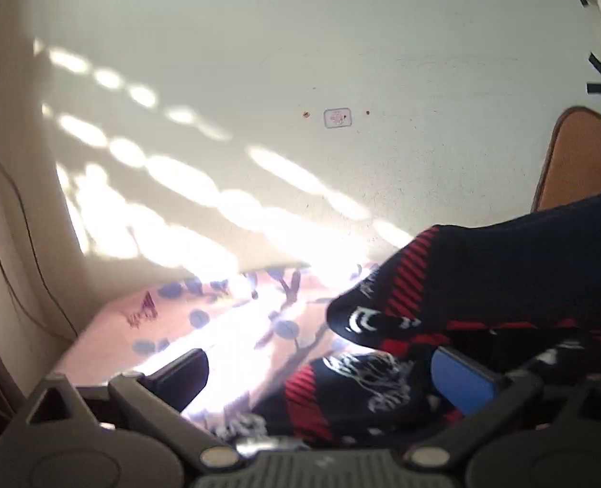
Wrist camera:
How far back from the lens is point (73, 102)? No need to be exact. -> ~17 in
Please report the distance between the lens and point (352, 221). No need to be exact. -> ~19 in
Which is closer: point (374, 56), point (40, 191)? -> Point (374, 56)
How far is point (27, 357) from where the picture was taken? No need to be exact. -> ~19 in
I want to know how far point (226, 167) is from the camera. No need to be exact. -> ~18 in
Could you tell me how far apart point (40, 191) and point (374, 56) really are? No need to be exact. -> ~22 in
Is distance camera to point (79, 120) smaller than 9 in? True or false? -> False
